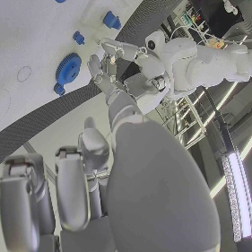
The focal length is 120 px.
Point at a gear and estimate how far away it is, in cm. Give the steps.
Location: (69, 68)
Endpoints: (59, 83), (78, 55)
Size in pixels = √((78 − 59)² + (83 − 55)²) = 34 px
True size ≈ 6.0 cm
Depth = focal length × true size / size in pixels = 120 × 6.0 / 34 = 21.2 cm
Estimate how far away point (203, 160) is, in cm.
217.2
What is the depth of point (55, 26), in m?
0.123
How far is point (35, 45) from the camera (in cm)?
11.8
